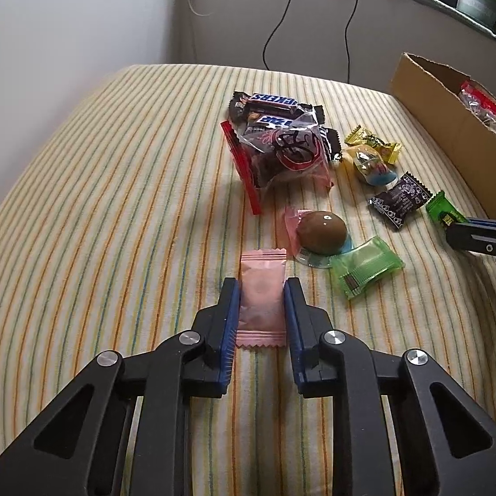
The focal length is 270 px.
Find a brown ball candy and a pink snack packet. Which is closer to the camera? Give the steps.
Brown ball candy: pixel (322, 232), depth ≈ 14.2 cm
Pink snack packet: pixel (261, 322), depth ≈ 11.5 cm
Compare the depths: 11.5 < 14.2
Closer to the camera: pink snack packet
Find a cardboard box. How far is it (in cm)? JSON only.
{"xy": [428, 88], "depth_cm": 24.3}
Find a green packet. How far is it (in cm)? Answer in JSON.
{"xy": [354, 268], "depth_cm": 13.5}
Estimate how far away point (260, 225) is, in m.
0.15
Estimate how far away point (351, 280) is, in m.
0.13
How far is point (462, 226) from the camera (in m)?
0.15
